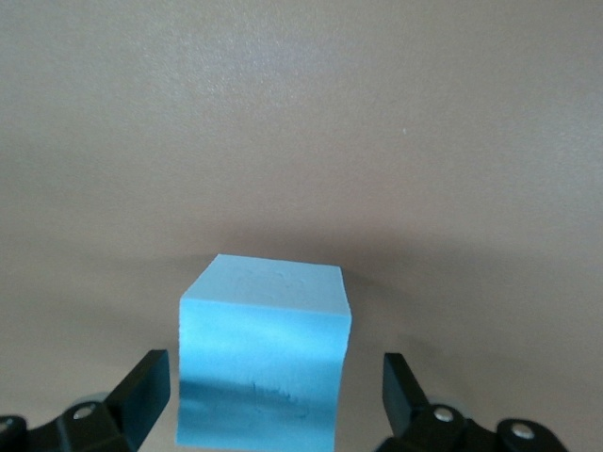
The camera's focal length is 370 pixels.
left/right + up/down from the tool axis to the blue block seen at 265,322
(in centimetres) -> Shift 0.3 cm left and 3.2 cm up.
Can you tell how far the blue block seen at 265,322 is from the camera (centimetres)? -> The blue block seen at 265,322 sits about 12.4 cm away.
